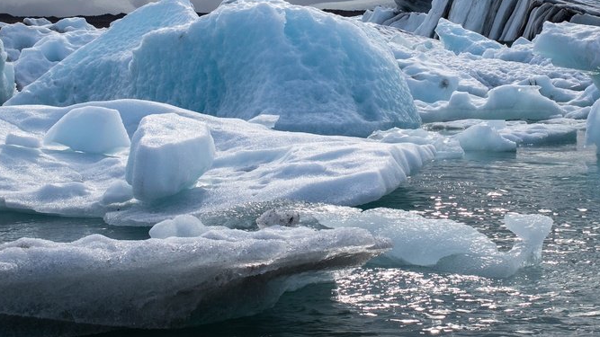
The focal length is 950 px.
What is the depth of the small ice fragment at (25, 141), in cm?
741.4
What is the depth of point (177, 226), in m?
4.76
